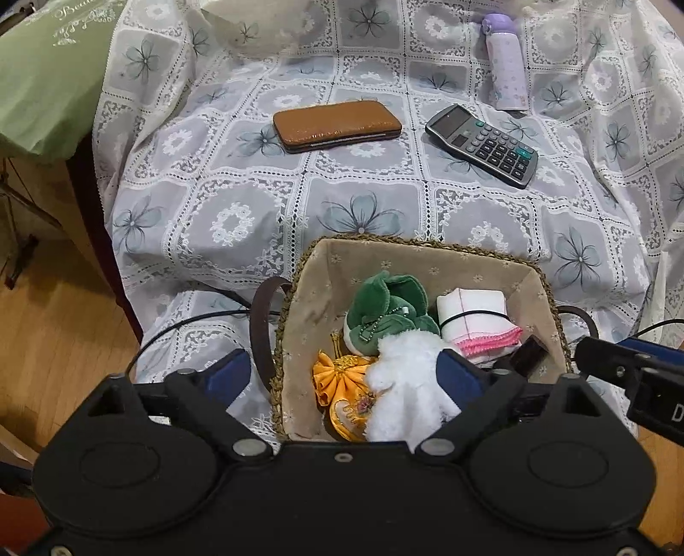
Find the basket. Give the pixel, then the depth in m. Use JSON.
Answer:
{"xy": [311, 273], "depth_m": 0.260}

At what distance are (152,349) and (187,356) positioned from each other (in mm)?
60

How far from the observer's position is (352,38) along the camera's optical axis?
1.493 ft

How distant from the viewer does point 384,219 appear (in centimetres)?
28.5

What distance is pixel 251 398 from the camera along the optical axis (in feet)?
0.800

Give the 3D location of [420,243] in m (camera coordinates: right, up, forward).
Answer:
(0.068, 0.030, 0.280)

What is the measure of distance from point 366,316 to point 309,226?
96 mm

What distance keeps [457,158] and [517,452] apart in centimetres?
36.7

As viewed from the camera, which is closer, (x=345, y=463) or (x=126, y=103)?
(x=345, y=463)

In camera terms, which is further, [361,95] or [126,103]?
[361,95]

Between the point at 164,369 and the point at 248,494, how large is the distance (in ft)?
0.832

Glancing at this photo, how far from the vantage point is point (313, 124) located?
0.346m

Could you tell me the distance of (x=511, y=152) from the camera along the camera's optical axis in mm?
352

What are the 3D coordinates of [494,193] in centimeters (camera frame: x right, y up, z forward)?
(16.0, 8.9, 30.3)

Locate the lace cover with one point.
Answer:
(240, 200)

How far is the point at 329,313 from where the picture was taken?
0.958 feet

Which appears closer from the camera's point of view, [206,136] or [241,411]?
[241,411]

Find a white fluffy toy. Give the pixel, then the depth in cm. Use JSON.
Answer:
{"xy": [406, 385], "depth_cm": 19.0}

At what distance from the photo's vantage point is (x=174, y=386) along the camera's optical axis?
0.081m

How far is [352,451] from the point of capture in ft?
0.194
